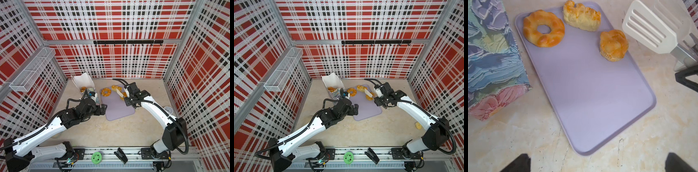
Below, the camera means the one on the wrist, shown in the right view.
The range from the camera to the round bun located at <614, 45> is 36.8 cm.
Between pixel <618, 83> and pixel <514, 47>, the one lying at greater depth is pixel <618, 83>.
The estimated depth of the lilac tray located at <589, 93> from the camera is 36.0 cm.
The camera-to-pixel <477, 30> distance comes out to 15.1 cm.
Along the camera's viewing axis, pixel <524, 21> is 36.8 cm out.
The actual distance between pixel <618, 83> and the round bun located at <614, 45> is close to 10.0 cm.
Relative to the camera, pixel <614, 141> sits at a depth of 33.4 cm.
